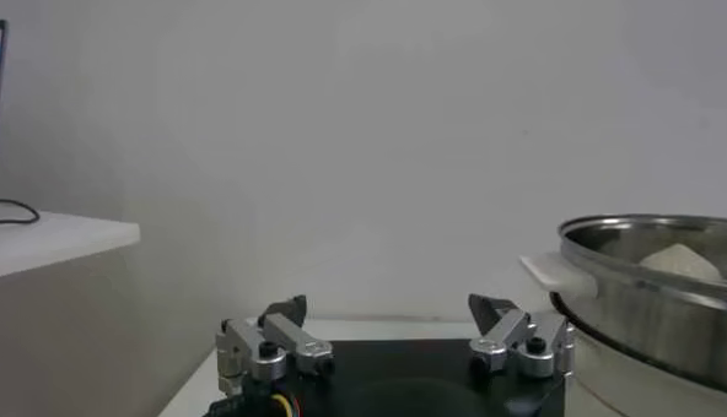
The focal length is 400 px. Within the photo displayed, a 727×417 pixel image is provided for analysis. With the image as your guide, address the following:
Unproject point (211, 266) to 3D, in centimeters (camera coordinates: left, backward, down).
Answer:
(27.3, -72.8, 10.5)

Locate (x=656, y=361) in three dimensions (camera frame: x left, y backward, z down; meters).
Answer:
(-0.217, -0.293, 0.113)

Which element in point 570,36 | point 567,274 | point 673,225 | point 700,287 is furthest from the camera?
point 570,36

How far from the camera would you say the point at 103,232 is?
443 millimetres

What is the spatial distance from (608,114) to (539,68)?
132mm

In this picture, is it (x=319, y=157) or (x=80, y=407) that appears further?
(x=80, y=407)

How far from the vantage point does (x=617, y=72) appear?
2.010ft

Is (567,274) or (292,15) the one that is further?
(292,15)

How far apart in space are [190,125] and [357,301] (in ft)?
1.37

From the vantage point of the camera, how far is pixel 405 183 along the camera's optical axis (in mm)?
673

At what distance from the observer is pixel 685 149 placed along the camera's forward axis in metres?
0.62

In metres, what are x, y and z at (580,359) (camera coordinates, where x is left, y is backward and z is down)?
(-0.193, -0.354, 0.135)

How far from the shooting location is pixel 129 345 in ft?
2.53

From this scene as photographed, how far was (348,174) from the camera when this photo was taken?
2.228 ft

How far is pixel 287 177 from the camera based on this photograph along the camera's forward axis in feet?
2.26

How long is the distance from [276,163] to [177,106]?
7.72 inches

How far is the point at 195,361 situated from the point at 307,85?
54.9 cm

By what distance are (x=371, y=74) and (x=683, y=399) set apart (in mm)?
551

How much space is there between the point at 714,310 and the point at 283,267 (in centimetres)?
59.1

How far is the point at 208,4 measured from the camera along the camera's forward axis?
655mm

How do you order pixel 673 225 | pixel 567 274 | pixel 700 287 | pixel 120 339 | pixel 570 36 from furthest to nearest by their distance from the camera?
1. pixel 120 339
2. pixel 570 36
3. pixel 673 225
4. pixel 567 274
5. pixel 700 287

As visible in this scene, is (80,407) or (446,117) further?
(80,407)

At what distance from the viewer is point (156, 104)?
69.0 centimetres
